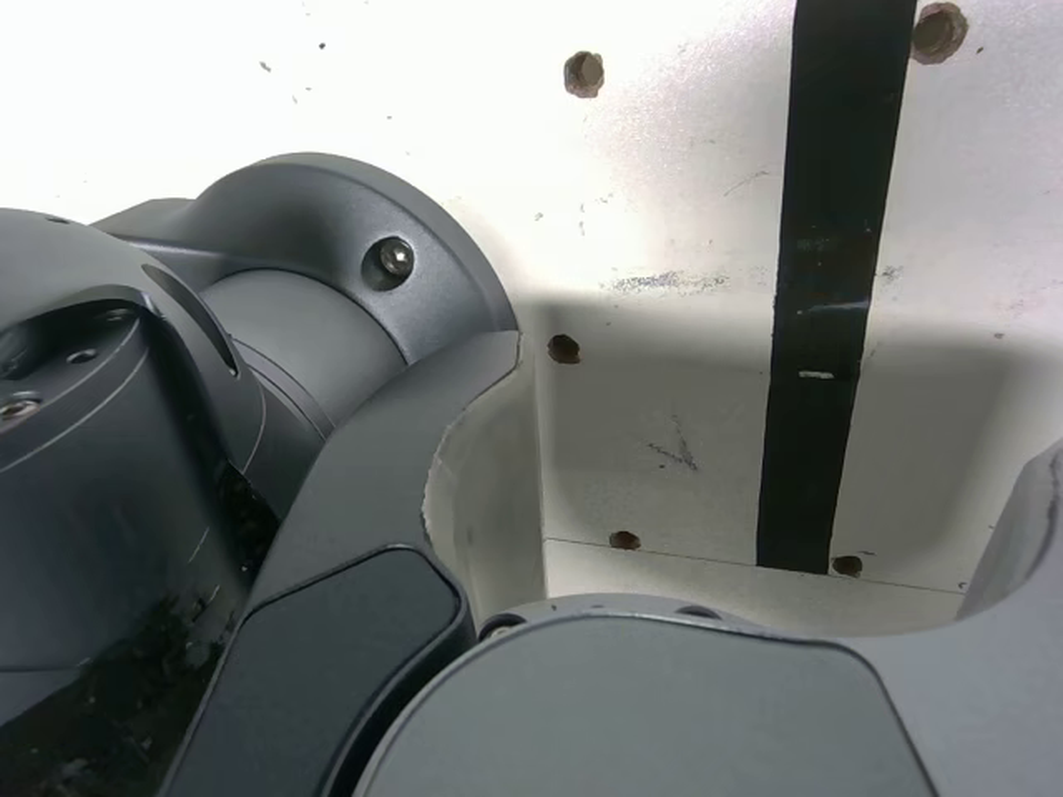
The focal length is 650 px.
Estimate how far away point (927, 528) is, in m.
0.171
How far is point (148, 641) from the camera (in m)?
0.094
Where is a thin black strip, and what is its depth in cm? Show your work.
Position in the image: (831, 283)
Endpoints: (777, 275), (872, 288)
Size in pixels = √((872 − 777)² + (288 − 275)²) = 96 px
True size ≈ 2.0 cm
Distance = focal length × true size ÷ size in pixels = 650 × 2.0 ÷ 96 = 13.5 cm
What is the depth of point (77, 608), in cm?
8.5
